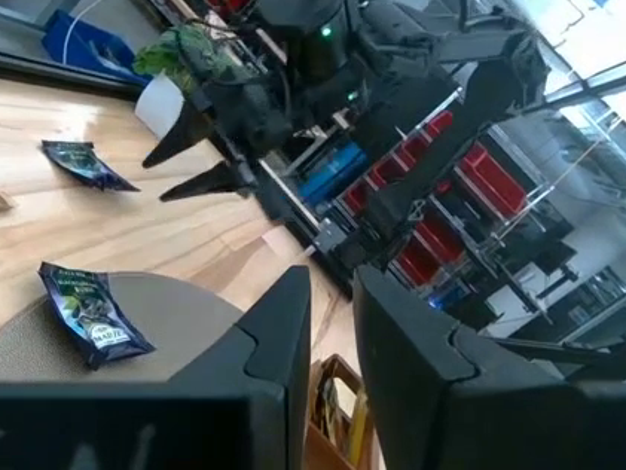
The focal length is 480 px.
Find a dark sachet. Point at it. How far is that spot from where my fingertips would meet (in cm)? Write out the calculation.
Where the fingertips would meet: pixel (334, 291), depth ≈ 11.0 cm
Dark sachet: pixel (72, 155), depth ≈ 42.9 cm
Forward = object depth - fingertip depth = 42.9 - 11.0 = 31.9 cm
Right of the fingertips ≈ -20.5 cm
Down from the fingertips ≈ -6.5 cm
Total distance = √(forward² + right² + down²) = √(31.9² + (-20.5)² + (-6.5)²) = 38.5 cm
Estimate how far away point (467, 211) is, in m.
4.34
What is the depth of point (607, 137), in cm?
414.4
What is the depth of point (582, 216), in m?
4.12
